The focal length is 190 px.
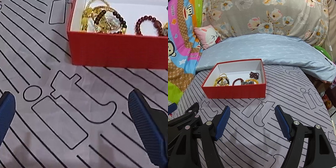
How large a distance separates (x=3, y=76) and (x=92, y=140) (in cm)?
15.5

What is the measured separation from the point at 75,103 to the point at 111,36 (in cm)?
9.4

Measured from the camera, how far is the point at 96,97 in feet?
0.793

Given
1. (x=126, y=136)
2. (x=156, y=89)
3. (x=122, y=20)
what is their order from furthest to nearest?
(x=122, y=20), (x=156, y=89), (x=126, y=136)

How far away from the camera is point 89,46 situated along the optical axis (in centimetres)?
22.9

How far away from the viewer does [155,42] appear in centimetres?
20.8

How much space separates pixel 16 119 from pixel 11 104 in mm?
130

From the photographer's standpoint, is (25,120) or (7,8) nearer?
(25,120)

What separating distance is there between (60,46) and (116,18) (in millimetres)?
112

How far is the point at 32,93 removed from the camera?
24.8 cm

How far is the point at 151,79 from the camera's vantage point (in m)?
0.249

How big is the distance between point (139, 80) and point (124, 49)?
0.051 metres

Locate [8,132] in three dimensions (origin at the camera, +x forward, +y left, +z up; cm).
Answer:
(22.0, 9.1, -6.5)

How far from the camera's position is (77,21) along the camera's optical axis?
0.906ft

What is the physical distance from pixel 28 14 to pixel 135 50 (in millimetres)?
224

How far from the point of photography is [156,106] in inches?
8.98

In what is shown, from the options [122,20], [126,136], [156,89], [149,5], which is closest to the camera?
[126,136]

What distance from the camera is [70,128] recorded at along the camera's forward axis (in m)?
0.223

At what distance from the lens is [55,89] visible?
0.251 m

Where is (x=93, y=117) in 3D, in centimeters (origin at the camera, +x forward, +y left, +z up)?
(22.9, -1.2, -4.1)

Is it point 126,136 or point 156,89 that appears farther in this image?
point 156,89

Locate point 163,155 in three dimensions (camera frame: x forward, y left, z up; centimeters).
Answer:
(7.1, -3.3, -3.1)

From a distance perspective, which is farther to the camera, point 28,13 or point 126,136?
point 28,13
